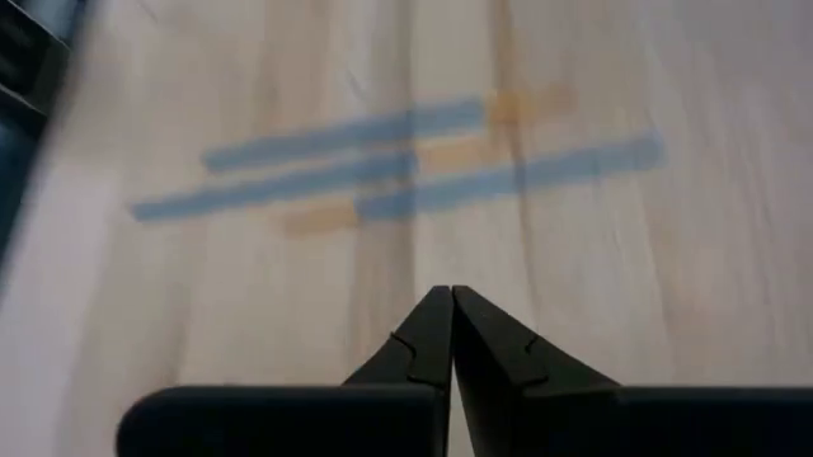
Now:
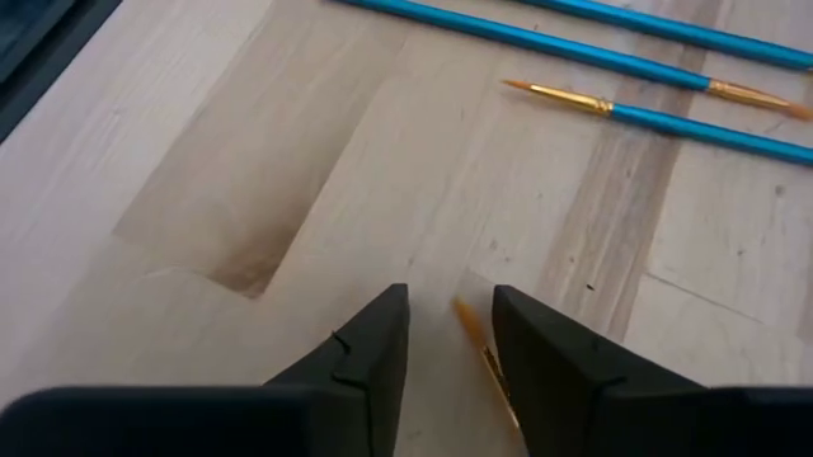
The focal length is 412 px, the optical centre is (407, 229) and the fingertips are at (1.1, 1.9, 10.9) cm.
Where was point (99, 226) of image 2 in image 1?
out of view
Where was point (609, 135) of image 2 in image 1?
[362, 233]
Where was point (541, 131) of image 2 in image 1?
[318, 248]
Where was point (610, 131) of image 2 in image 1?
[362, 231]
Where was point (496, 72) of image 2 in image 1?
[274, 219]
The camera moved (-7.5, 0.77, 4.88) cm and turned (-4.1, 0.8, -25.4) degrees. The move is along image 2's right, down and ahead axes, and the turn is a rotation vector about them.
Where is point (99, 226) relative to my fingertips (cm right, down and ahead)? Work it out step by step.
Match in image 1: out of view, so can't triangulate
Depth ≈ 10.5 cm
Right of the camera ≈ -8.0 cm
Down from the camera ≈ -0.1 cm
From the fingertips = (right, down, depth) − fingertips = (-8.0, -0.1, 10.5) − (1.1, 1.9, 10.9) = (-9.1, -2.0, -0.4) cm
Would the fingertips close on that exact spot? no
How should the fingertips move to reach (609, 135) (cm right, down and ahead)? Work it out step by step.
Match in image 1: (362, 233)
Lens distortion: small
Without the rotation = (362, 233) rotated by (4.1, -0.8, 25.4) degrees = (365, 183)
Parallax in x = 365 − 609 = -244 px
Pixels from centre = 365 − 407 = -42 px
Depth = (focal length × move right − pixels from centre × move ahead) ÷ parallax = (412 × (-7.5) − (-42) × 4.88) ÷ (-244) = (-3090 − (-204.96)) ÷ (-244) = -2885.04 ÷ (-244) = 11.8 cm
Right of the camera = (x − centre x) × depth ÷ focal length = (609 − 407) × 11.8 ÷ 412 = 5.8 cm
Down from the camera = (y − centre y) × depth ÷ focal length = (135 − 229) × 11.8 ÷ 412 = -2.7 cm
From the fingertips = (right, down, depth) − fingertips = (5.8, -2.7, 11.8) − (1.1, 1.9, 10.9) = (4.7, -4.6, 0.9) cm
Would the fingertips close on that exact spot? no
